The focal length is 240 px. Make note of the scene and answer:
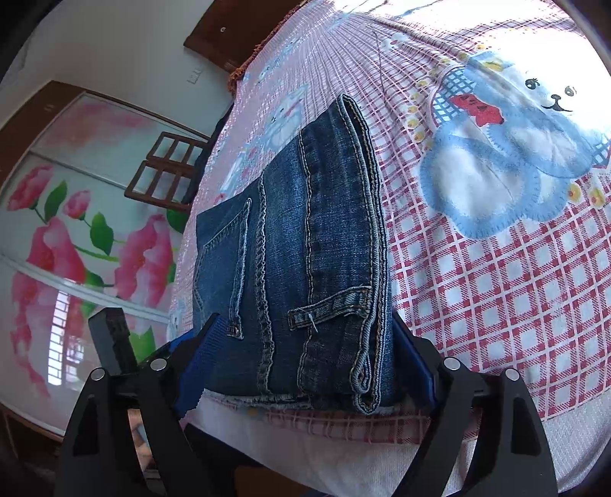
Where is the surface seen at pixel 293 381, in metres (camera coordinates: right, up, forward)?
(-0.006, -0.065, 0.110)

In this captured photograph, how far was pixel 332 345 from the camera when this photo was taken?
0.097 metres

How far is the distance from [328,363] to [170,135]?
6.397 feet

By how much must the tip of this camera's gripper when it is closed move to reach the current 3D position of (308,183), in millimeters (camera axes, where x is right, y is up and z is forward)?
(0, 80, 8)

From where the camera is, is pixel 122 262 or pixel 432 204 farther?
pixel 122 262

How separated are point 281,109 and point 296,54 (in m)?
0.321

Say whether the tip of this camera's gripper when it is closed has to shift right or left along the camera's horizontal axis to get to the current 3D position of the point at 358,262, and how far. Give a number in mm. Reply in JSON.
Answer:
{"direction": "right", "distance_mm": 22}

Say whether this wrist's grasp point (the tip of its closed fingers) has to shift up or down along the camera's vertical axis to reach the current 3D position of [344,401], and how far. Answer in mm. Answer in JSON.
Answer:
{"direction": "down", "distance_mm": 26}

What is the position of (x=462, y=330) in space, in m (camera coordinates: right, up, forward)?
(0.065, -0.031, 0.079)

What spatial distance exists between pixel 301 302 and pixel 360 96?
0.195m

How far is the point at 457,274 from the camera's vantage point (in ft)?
0.291

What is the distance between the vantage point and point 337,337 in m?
0.096

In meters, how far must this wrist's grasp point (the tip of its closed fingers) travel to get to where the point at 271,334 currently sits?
0.027

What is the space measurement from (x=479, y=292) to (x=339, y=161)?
3.73 inches

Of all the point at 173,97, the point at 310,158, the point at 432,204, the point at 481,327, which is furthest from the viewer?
the point at 173,97

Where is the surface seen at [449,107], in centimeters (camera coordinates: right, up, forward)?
(9.3, 9.5, 10.9)

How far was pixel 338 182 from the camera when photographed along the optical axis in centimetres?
11.9

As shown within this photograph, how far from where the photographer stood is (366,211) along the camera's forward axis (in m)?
0.104

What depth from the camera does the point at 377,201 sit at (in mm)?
103

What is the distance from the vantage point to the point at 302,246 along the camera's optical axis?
0.131 metres

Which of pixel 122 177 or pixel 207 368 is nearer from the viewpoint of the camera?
pixel 207 368

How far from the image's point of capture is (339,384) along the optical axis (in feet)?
0.275

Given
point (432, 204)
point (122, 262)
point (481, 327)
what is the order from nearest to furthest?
point (481, 327)
point (432, 204)
point (122, 262)

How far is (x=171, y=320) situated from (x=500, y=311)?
62.3 centimetres

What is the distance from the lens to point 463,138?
0.324 ft

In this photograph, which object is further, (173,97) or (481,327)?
(173,97)

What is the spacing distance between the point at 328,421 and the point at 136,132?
2.277m
